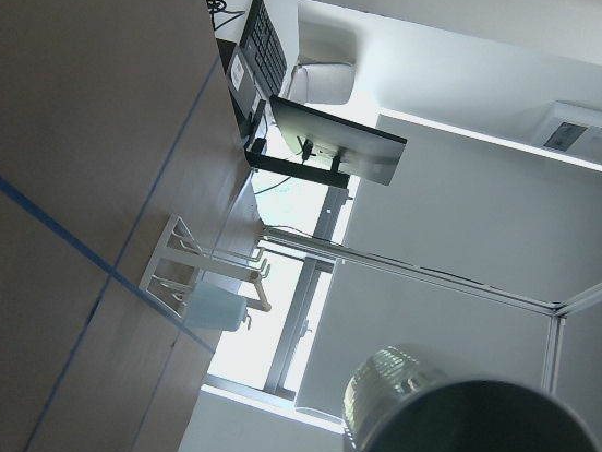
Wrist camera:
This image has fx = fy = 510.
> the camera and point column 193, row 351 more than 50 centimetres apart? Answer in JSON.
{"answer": true}
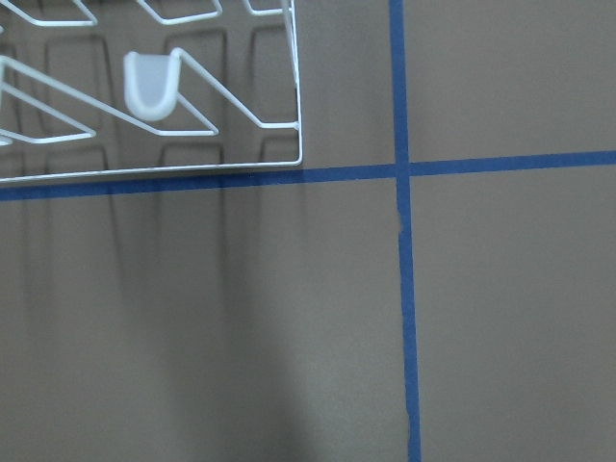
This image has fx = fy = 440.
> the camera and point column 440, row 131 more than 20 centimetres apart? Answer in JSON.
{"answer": true}
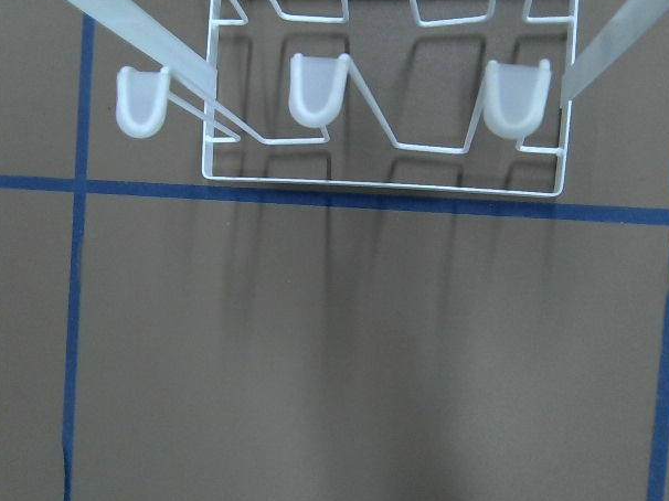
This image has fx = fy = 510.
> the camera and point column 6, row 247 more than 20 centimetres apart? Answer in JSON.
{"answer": true}
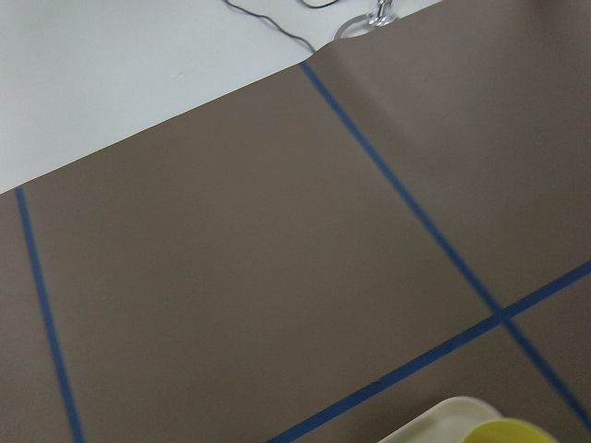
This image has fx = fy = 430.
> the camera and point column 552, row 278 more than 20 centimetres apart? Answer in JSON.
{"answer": true}
